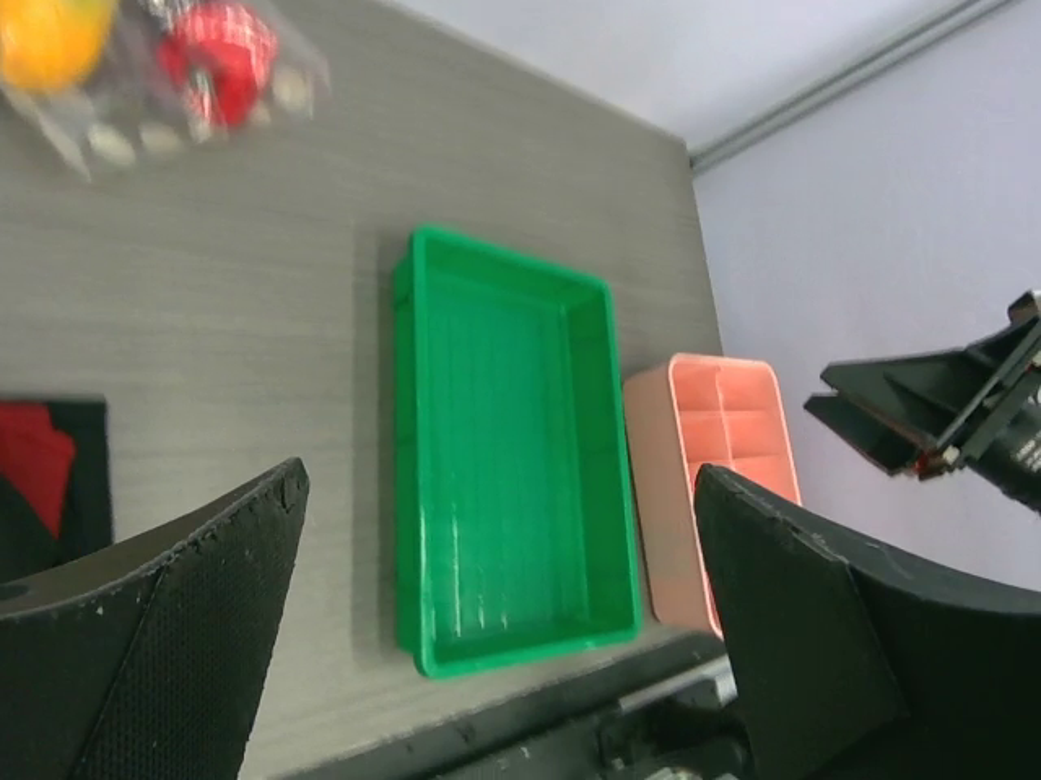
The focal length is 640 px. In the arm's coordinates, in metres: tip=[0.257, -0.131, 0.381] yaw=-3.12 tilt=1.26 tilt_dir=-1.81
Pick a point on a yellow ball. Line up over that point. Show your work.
Yellow ball: at (52, 39)
Going straight down, the gripper lands at: (161, 544)
Gap right in the image ~ -0.114 m
Gap up in the image ~ 0.289 m
Image right, in the arm's axes = (cos(yaw), sin(yaw)) = (cos(-3.12), sin(-3.12)) = (-1.000, -0.022)
Image up, in the arm's axes = (-sin(yaw), cos(yaw)) = (0.022, -1.000)
Move = gap right * image right + gap up * image up = -0.114 * (-1.000, -0.022) + 0.289 * (0.022, -1.000) = (0.120, -0.286) m
Goal = tip + move = (0.257, -0.131) + (0.120, -0.286) = (0.377, -0.417) m
Length of the move = sqrt(0.120**2 + (-0.286)**2) = 0.310 m
Lined up already (within 0.02 m)? 0.310 >= 0.02, so no
